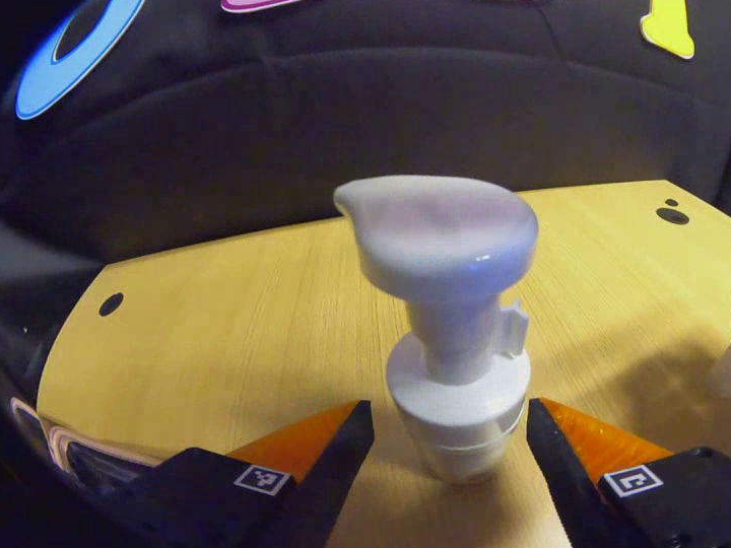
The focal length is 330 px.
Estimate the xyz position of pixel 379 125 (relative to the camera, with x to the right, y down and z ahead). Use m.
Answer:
(0.006, -0.186, 0.328)

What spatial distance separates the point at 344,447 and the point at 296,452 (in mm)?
19

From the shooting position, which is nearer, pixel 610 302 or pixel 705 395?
pixel 705 395

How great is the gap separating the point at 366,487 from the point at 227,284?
285 millimetres

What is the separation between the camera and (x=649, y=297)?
0.737 feet

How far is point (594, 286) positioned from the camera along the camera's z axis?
255 mm

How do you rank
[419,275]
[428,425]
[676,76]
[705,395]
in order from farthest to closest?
[676,76]
[705,395]
[428,425]
[419,275]

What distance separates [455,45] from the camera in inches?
9.95

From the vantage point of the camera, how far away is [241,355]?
27.9 cm

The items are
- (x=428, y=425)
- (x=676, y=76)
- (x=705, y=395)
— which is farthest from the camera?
(x=676, y=76)

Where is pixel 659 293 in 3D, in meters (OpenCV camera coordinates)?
(0.285, 0.027, 0.223)

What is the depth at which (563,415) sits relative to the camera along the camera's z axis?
0.332 ft

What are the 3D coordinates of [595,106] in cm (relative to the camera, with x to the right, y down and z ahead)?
(28.2, -25.4, 28.9)

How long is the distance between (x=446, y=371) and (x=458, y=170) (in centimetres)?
34.8

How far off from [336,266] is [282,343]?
11.4 cm

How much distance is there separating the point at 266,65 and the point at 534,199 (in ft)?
1.281

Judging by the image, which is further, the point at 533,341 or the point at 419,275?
the point at 533,341

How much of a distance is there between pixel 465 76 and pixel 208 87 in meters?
0.289

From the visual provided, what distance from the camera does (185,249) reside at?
44.5 centimetres

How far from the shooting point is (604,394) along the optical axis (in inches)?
6.84

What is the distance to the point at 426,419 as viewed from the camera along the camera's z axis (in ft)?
0.295

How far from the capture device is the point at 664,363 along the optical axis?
170 millimetres

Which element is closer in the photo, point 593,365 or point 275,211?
point 593,365
